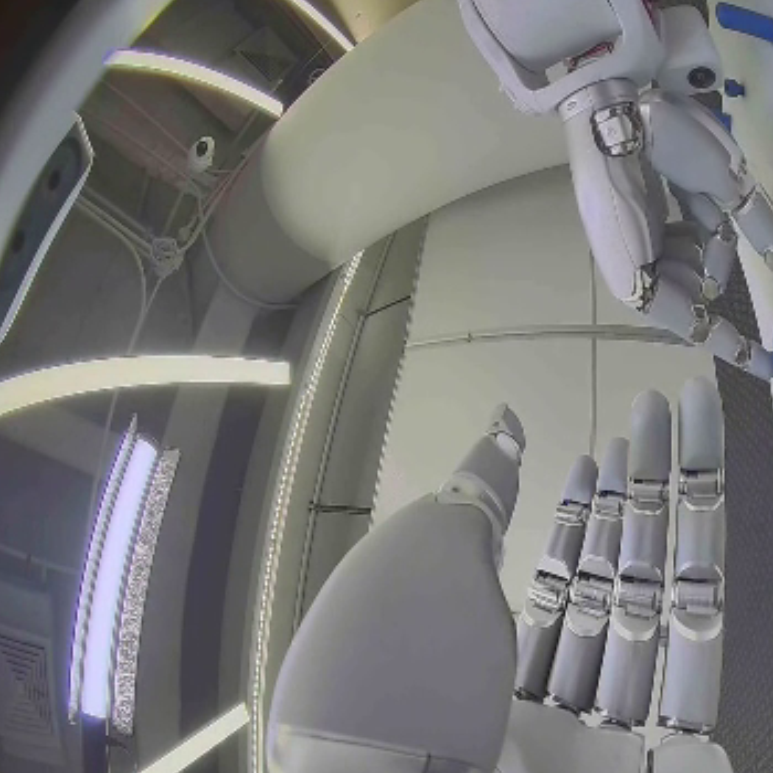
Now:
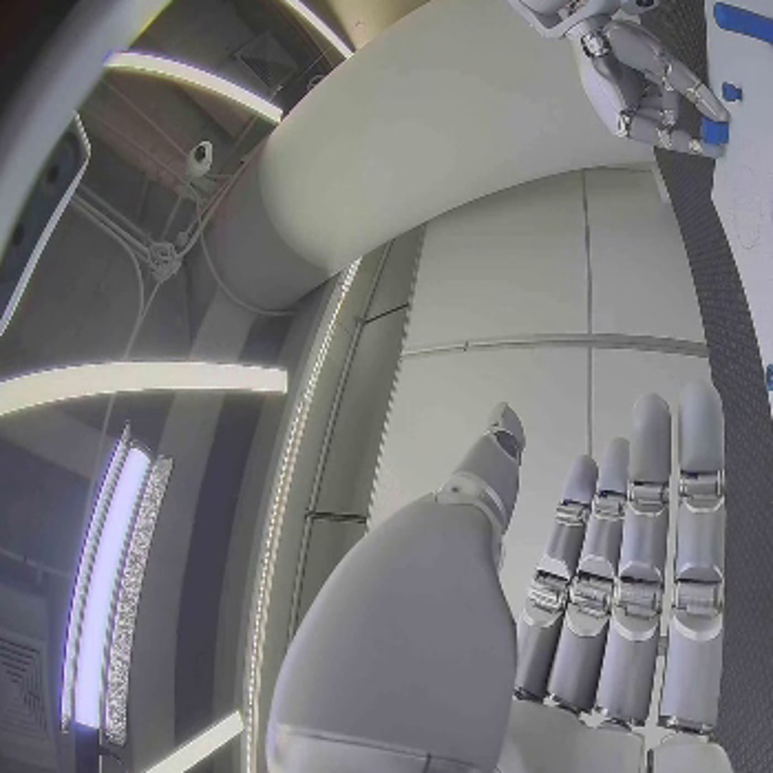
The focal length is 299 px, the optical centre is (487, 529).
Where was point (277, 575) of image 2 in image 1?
[281, 567]
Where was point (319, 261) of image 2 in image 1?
[321, 254]
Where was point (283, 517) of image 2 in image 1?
[288, 510]
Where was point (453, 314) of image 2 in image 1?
[457, 306]
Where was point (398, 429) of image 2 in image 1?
[402, 421]
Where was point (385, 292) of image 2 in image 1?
[388, 284]
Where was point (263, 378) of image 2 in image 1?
[267, 371]
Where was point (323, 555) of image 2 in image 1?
[327, 547]
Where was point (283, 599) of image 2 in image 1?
[288, 593]
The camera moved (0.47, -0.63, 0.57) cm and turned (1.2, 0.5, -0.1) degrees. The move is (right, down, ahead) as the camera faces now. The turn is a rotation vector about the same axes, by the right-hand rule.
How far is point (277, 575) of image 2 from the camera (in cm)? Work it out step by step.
Match in image 1: (281, 567)
Lens distortion: too large to triangulate
Depth by eye: about 139.1 cm
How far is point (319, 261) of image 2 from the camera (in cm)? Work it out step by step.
Match in image 1: (321, 254)
Lens distortion: too large to triangulate
Depth by eye: about 123.3 cm
